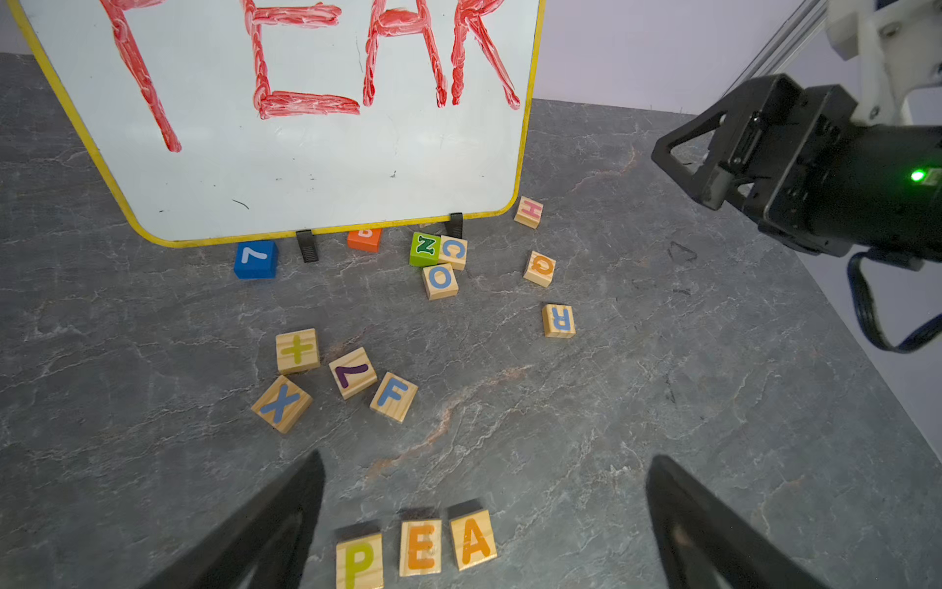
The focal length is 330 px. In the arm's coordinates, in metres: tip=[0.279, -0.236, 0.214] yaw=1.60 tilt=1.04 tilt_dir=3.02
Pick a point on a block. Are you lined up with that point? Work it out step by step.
Block: at (286, 401)
Where the gripper would land if lowered vertically: (410, 495)
Error right in the picture: about -0.102 m
Error up in the picture: about 0.059 m
Picture right, in the arm's axes = (cos(yaw), sin(yaw)) = (cos(1.60), sin(1.60)) = (-0.029, 1.000)
Picture up, in the arm's axes = (-sin(yaw), cos(yaw)) = (-1.000, -0.029)
Move = error right * picture right + error up * picture up = -0.102 * (-0.029, 1.000) + 0.059 * (-1.000, -0.029) = (-0.056, -0.104) m
Goal = tip + move = (0.279, -0.236) + (-0.056, -0.104) = (0.223, -0.340) m
Length of the move = sqrt((-0.056)^2 + (-0.104)^2) = 0.118 m
Lined up (within 0.02 m)? 0.118 >= 0.02, so no
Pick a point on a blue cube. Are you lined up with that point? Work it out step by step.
Blue cube: at (256, 254)
Where the gripper would land if lowered vertically: (410, 495)
Error right in the picture: about -0.160 m
Error up in the picture: about 0.179 m
Picture right, in the arm's axes = (cos(yaw), sin(yaw)) = (cos(1.60), sin(1.60)) = (-0.029, 1.000)
Picture up, in the arm's axes = (-sin(yaw), cos(yaw)) = (-1.000, -0.029)
Move = error right * picture right + error up * picture up = -0.160 * (-0.029, 1.000) + 0.179 * (-1.000, -0.029) = (-0.174, -0.165) m
Goal = tip + move = (0.279, -0.236) + (-0.174, -0.165) = (0.105, -0.401) m
Length of the move = sqrt((-0.174)^2 + (-0.165)^2) = 0.240 m
Lined up (within 0.02 m)? 0.240 >= 0.02, so no
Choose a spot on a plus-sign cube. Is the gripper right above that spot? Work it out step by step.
Plus-sign cube: at (296, 346)
Where the gripper would land if lowered vertically: (410, 495)
Error right in the picture: about -0.106 m
Error up in the picture: about 0.100 m
Picture right, in the arm's axes = (cos(yaw), sin(yaw)) = (cos(1.60), sin(1.60)) = (-0.029, 1.000)
Picture up, in the arm's axes = (-sin(yaw), cos(yaw)) = (-1.000, -0.029)
Move = error right * picture right + error up * picture up = -0.106 * (-0.029, 1.000) + 0.100 * (-1.000, -0.029) = (-0.097, -0.109) m
Goal = tip + move = (0.279, -0.236) + (-0.097, -0.109) = (0.182, -0.345) m
Length of the move = sqrt((-0.097)^2 + (-0.109)^2) = 0.146 m
Lined up (within 0.02 m)? 0.146 >= 0.02, so no
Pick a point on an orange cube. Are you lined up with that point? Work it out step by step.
Orange cube: at (361, 240)
Where the gripper would land if lowered vertically: (410, 495)
Error right in the picture: about -0.072 m
Error up in the picture: about 0.210 m
Picture right, in the arm's axes = (cos(yaw), sin(yaw)) = (cos(1.60), sin(1.60)) = (-0.029, 1.000)
Picture up, in the arm's axes = (-sin(yaw), cos(yaw)) = (-1.000, -0.029)
Move = error right * picture right + error up * picture up = -0.072 * (-0.029, 1.000) + 0.210 * (-1.000, -0.029) = (-0.208, -0.078) m
Goal = tip + move = (0.279, -0.236) + (-0.208, -0.078) = (0.071, -0.314) m
Length of the move = sqrt((-0.208)^2 + (-0.078)^2) = 0.222 m
Lined up (within 0.02 m)? 0.222 >= 0.02, so no
